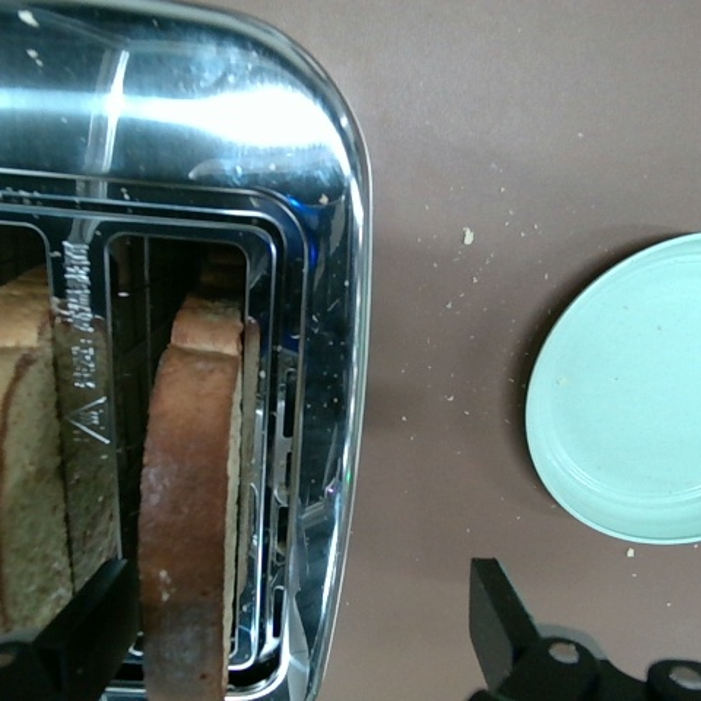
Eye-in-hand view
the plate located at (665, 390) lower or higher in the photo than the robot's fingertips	higher
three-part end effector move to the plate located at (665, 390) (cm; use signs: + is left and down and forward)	[-21.0, -2.5, +18.6]
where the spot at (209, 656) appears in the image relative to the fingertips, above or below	below
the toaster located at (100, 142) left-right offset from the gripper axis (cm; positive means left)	+4.7
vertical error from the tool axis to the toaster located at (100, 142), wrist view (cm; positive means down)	-11.5
